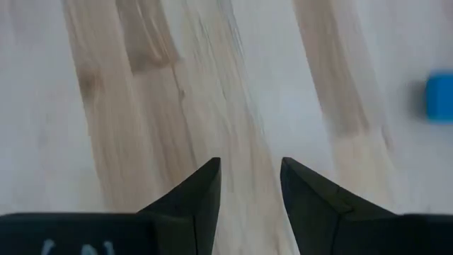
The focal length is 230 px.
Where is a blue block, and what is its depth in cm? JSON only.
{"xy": [440, 97], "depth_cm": 14.3}
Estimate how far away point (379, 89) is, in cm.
16.3
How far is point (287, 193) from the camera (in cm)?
9.4
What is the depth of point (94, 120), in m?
0.177
